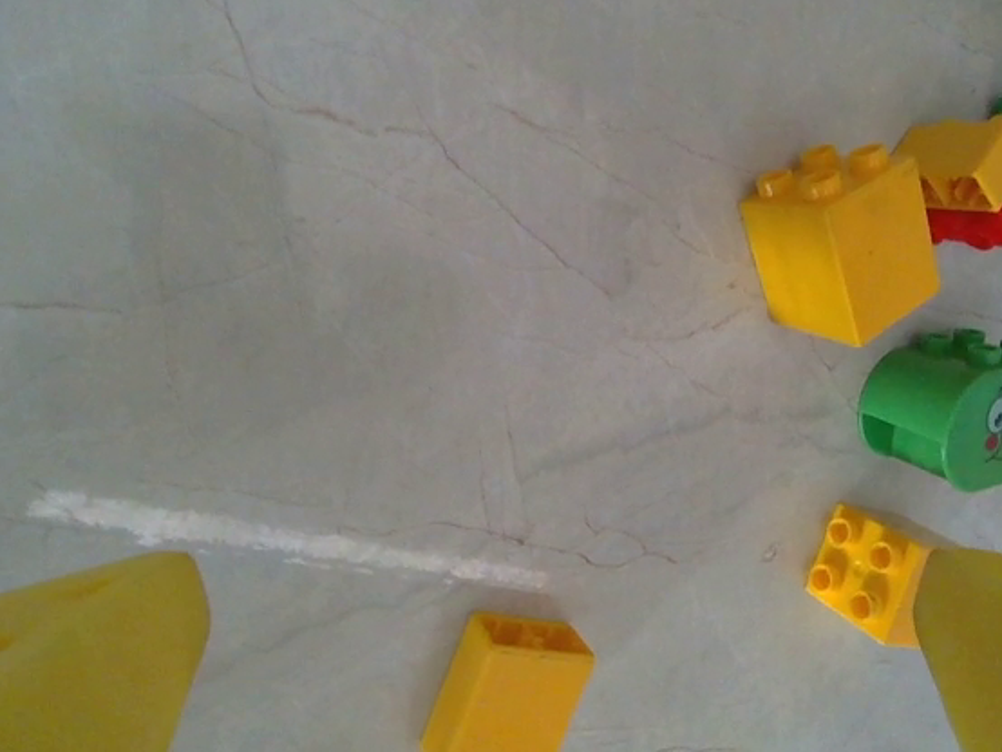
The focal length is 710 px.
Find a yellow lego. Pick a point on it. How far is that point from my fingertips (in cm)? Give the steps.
Where the fingertips would meet: at (559, 589), depth ≈ 9.3 cm
Yellow lego: at (512, 684), depth ≈ 17.3 cm
Forward = object depth - fingertip depth = 17.3 - 9.3 = 8.0 cm
Right of the fingertips ≈ -1.1 cm
Down from the fingertips ≈ 5.4 cm
Distance = sqrt(forward^2 + right^2 + down^2) = sqrt(8.0^2 + (-1.1)^2 + 5.4^2) = 9.7 cm
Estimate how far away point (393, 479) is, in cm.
16.5
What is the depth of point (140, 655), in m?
0.080
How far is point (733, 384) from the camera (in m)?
0.203
